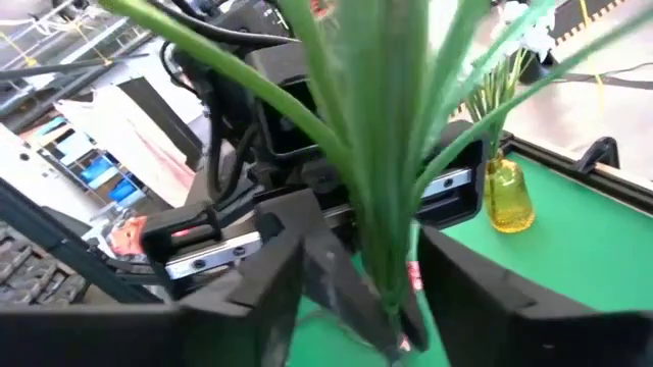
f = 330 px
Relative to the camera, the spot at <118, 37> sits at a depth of 179.3 inches.
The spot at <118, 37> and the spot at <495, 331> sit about 228.3 inches from each other.
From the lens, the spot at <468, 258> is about 3.1 inches away.
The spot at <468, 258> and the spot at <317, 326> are 20.9 inches apart.
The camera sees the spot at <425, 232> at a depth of 3.8 inches.
